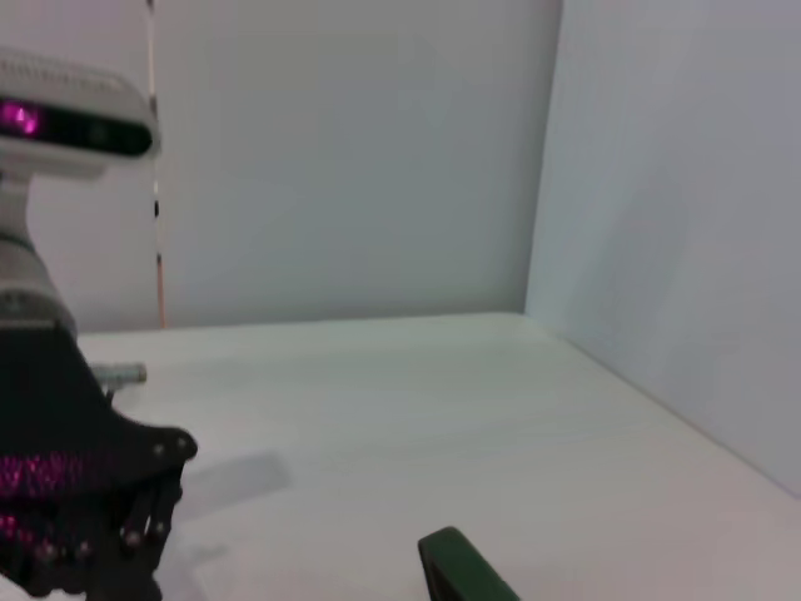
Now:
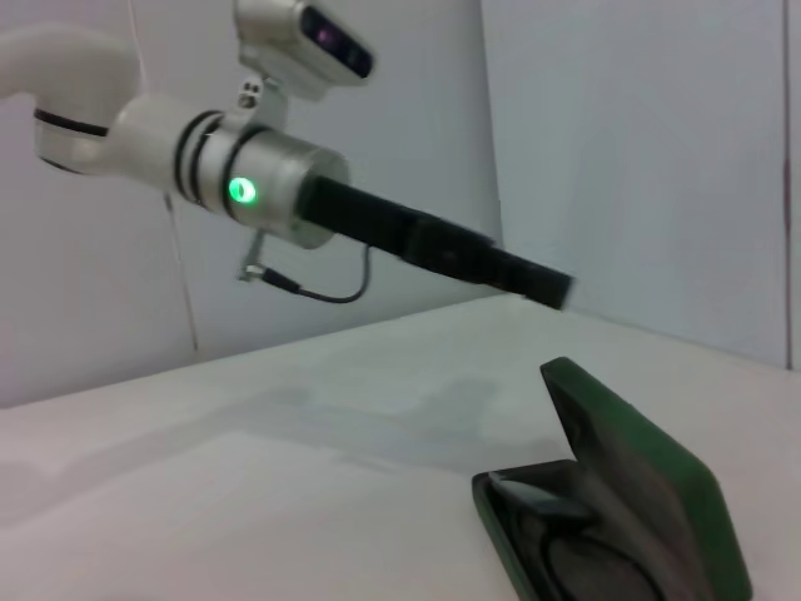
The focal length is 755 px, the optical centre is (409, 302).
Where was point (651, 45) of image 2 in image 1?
[755, 87]
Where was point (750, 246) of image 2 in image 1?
out of view
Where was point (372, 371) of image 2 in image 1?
[343, 393]
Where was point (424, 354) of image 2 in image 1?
[409, 383]
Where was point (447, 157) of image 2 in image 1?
[487, 150]
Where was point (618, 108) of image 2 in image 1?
[697, 150]
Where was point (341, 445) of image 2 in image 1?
[274, 502]
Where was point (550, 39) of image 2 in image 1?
[634, 44]
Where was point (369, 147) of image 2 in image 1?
[399, 124]
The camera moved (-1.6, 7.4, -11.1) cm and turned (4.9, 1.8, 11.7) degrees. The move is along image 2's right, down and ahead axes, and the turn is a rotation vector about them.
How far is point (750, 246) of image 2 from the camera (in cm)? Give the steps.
Same point in image 1: out of view, so can't triangulate
Depth ≈ 60.8 cm
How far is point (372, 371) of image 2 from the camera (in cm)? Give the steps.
Same point in image 1: (343, 393)
Lens distortion: small
Corrected for the turn = (343, 393) rotated by (-4.9, -1.8, -11.7) degrees = (345, 473)
Shift in y = 473 - 371 = 102 px
Pixels from centre = 473 - 302 = 171 px
Depth = (focal length × move down - pixels from centre × move ahead) / shift = (755 × 7.4 - 171 × (-11.1)) / 102 = (5587 - (-1898.1)) / 102 = 7485.1 / 102 = 73.4 cm
